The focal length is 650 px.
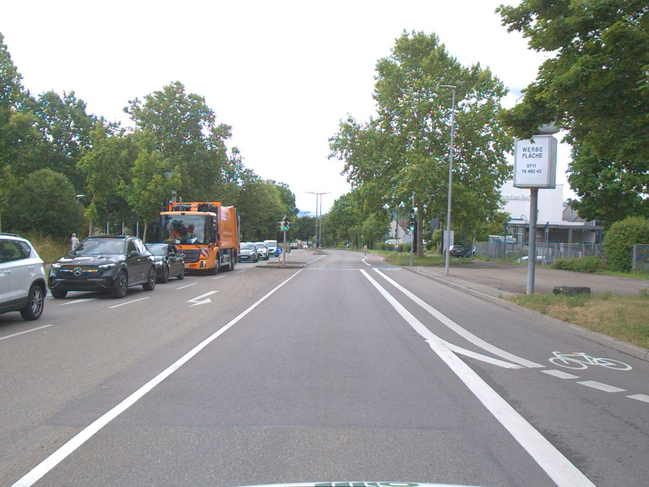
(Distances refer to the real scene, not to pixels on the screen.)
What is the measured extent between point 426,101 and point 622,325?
3814 centimetres

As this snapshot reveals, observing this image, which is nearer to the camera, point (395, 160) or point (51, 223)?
point (51, 223)

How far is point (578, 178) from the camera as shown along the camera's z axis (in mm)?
38183

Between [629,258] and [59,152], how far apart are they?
42.9 metres

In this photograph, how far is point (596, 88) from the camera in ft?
38.2

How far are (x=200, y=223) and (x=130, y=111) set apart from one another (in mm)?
42406

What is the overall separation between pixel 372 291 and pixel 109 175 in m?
15.6

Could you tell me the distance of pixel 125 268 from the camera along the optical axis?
1826cm

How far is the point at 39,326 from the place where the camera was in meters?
11.7

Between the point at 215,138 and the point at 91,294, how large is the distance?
49734mm

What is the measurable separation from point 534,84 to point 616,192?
30755 millimetres

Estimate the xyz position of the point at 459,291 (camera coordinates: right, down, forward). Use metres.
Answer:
(4.15, 1.42, 20.04)

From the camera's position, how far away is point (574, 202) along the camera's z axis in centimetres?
3972

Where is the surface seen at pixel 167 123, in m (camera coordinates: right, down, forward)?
(-15.50, -11.23, 64.76)

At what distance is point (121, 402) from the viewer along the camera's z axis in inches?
239

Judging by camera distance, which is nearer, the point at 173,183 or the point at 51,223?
the point at 173,183

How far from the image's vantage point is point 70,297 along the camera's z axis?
58.5 feet

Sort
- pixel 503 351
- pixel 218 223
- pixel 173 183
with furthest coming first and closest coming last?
1. pixel 173 183
2. pixel 218 223
3. pixel 503 351

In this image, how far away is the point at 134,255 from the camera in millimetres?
19074

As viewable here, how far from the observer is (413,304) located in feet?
52.6

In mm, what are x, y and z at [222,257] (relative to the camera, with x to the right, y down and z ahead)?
(-4994, 642, 32238)

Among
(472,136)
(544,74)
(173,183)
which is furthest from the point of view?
(472,136)

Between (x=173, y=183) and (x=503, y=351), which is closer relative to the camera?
(x=503, y=351)
